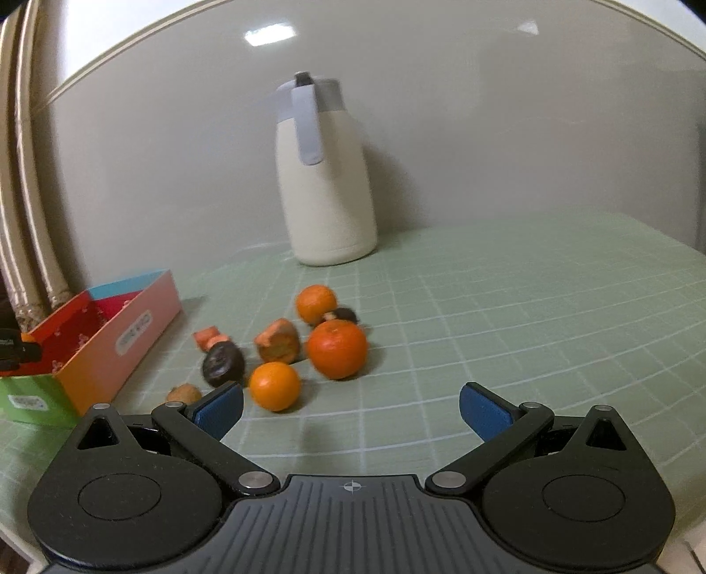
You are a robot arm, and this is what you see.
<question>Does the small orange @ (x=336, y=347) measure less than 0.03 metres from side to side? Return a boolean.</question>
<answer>False</answer>
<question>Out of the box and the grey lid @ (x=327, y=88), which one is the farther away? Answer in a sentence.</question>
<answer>Between the box and the grey lid @ (x=327, y=88), the greater distance from the camera belongs to the grey lid.</answer>
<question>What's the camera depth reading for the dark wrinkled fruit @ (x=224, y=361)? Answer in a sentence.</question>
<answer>From where the picture was taken, the dark wrinkled fruit @ (x=224, y=361) is about 0.227 metres away.</answer>
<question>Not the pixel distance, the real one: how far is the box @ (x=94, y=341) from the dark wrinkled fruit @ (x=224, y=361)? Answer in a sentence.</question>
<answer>The real-world distance between the box @ (x=94, y=341) and the dark wrinkled fruit @ (x=224, y=361) is approximately 0.128 metres.</answer>
